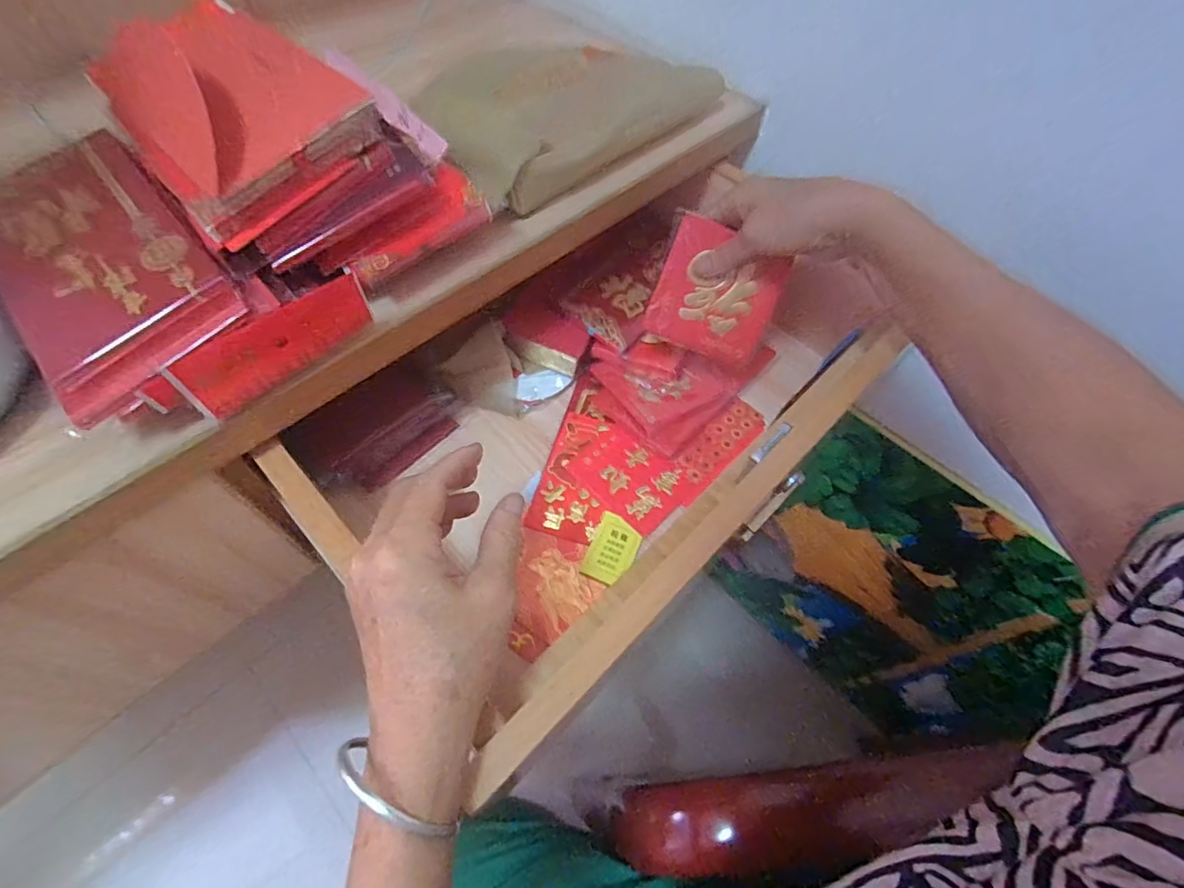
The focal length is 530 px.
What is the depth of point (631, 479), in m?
0.436
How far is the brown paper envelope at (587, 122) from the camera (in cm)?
41.1
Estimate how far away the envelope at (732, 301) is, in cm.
41.6
